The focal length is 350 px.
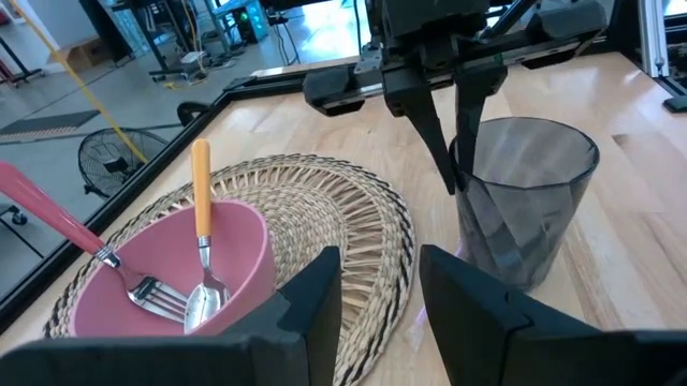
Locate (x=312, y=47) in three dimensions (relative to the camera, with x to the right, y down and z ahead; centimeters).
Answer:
(-34.8, -153.3, 358.3)

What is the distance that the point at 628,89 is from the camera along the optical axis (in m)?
0.47

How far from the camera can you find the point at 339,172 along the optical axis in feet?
1.48

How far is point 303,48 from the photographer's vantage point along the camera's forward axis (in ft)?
11.90

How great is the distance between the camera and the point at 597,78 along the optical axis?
1.660ft

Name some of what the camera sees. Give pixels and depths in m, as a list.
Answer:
- pink handle (64, 229): 0.271 m
- orange handle (201, 204): 0.308 m

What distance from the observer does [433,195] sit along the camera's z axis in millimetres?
383

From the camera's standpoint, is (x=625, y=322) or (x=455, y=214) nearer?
(x=625, y=322)

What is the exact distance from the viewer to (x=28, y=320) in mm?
361

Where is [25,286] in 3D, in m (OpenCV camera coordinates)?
(-0.353, 0.100, 0.379)

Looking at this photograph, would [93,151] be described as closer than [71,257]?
No

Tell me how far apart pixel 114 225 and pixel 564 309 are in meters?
0.52

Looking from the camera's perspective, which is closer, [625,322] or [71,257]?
[625,322]

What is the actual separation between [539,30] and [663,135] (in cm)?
29.6

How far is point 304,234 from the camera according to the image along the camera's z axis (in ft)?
1.21

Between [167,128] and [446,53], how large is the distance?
3340 millimetres

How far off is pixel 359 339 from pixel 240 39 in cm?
518.7

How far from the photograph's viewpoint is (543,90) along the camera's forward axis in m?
0.51
